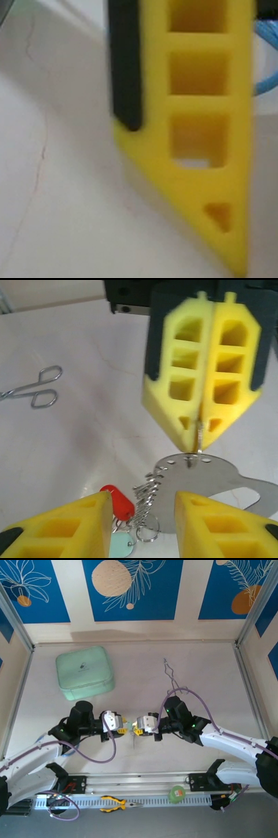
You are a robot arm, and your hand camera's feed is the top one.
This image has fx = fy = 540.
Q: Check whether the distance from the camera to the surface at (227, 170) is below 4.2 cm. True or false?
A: false
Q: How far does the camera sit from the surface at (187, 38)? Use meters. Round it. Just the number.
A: 0.10
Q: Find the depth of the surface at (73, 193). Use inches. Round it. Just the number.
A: 12
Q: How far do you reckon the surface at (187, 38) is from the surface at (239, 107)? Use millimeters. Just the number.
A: 15
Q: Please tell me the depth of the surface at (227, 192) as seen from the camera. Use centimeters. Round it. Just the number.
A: 10
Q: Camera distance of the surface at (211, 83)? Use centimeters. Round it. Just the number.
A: 10
